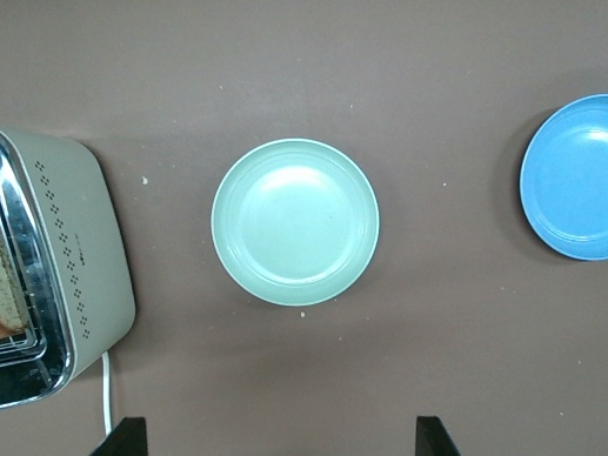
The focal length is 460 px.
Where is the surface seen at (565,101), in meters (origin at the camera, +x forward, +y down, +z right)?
(0.552, -0.153, 0.316)

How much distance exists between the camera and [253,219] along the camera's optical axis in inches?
21.96

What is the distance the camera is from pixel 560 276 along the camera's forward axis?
57.2 centimetres

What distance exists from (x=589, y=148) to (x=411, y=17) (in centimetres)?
26.8

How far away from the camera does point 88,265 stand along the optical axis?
0.453 m

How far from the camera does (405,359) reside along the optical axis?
1.907 ft

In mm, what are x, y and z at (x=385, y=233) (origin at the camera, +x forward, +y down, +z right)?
(566, 7, 101)

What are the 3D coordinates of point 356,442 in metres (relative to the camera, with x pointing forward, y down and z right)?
(0.591, 0.287, 0.071)

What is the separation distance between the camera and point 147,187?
0.558m

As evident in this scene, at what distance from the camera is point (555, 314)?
57.7cm

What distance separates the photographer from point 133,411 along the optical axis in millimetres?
584

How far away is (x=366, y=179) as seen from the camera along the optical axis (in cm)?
53.3

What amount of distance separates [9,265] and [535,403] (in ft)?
2.060

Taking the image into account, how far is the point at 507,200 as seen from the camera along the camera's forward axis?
1.844 ft

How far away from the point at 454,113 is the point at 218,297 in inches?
14.48

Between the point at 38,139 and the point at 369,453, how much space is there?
538mm

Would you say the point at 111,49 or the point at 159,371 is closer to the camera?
the point at 111,49

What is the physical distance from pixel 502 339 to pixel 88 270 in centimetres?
50.0

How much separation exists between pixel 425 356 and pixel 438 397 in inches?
2.39
